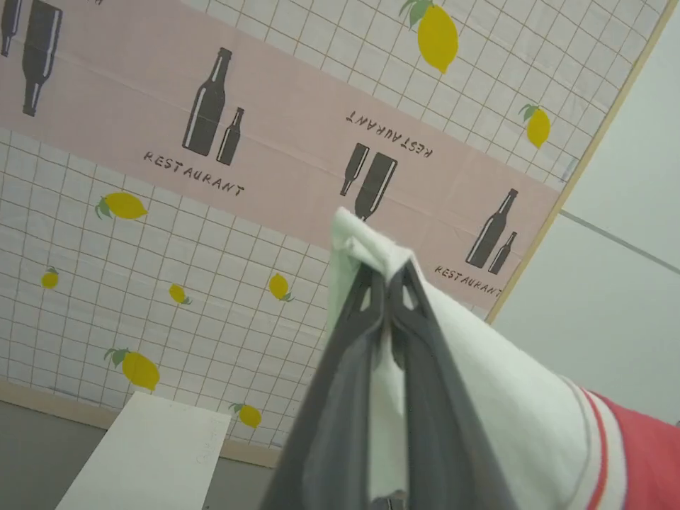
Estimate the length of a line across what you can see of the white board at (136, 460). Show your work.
Real size: about 22.3 cm
Opposite edges: (94, 449), (210, 480)
Size in pixels = sqrt((210 - 94)^2 + (480 - 449)^2) = 120 px
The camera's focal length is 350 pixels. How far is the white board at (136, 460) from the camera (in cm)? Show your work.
Distance from the camera = focal length * real size / size in pixels = 350 * 22.3 / 120 = 65.0 cm
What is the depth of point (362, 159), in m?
0.67
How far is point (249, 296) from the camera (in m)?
0.73
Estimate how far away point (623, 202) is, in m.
0.99
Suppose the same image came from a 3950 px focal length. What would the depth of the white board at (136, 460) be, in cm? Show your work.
Distance from the camera = focal length * real size / size in pixels = 3950 * 22.3 / 120 = 734.0 cm
